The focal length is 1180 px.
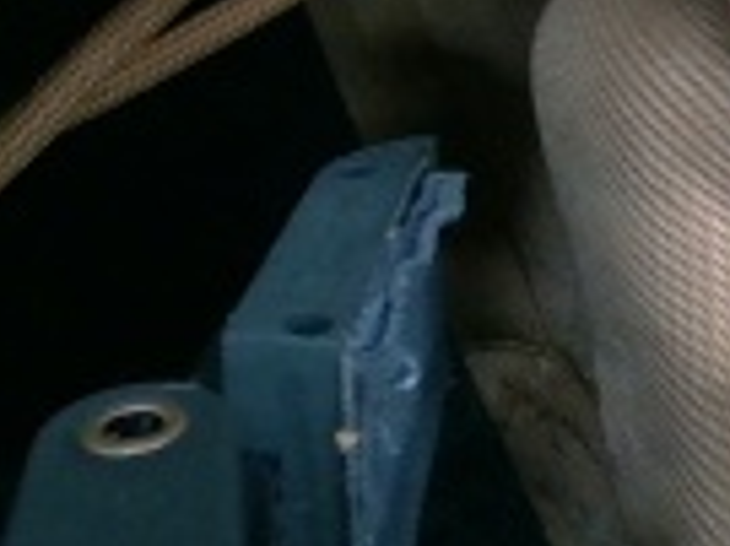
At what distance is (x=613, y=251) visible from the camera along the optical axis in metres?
0.079

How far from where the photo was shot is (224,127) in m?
0.183

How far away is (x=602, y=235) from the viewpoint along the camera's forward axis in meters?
0.077

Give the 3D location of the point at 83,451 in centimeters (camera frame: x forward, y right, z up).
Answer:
(7.3, -1.6, -1.0)

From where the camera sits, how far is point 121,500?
0.224 feet

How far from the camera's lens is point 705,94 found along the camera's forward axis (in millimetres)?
77

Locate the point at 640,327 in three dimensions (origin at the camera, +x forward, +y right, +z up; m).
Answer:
(0.083, 0.020, -0.004)

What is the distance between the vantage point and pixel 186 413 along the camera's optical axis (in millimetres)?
75

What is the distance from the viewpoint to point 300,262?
85mm

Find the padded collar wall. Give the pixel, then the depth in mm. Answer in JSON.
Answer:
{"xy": [700, 154], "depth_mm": 78}

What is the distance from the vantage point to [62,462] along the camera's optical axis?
72 mm
